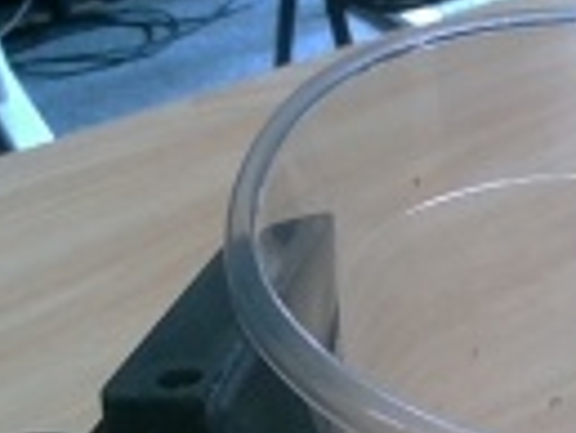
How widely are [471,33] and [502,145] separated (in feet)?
0.056

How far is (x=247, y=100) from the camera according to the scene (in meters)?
0.474

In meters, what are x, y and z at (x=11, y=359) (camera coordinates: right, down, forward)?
(-0.087, 0.047, 0.344)

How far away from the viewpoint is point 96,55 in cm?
203.5

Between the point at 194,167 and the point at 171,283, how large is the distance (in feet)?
0.260

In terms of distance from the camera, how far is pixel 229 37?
2021mm

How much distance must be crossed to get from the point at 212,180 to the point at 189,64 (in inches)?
61.30

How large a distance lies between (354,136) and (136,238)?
294 mm

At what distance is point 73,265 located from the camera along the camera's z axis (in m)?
0.384

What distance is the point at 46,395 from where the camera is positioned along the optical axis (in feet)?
1.073

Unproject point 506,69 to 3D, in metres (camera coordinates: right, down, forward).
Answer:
(0.026, -0.018, 0.116)

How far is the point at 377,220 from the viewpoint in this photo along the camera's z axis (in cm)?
11.4

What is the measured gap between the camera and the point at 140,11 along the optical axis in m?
2.185

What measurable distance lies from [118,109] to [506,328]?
1738 mm

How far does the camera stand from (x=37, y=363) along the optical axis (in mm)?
340

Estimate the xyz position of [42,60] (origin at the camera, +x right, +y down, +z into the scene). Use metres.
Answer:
(-0.455, -0.299, 2.051)

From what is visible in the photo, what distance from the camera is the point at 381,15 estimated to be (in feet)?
3.541
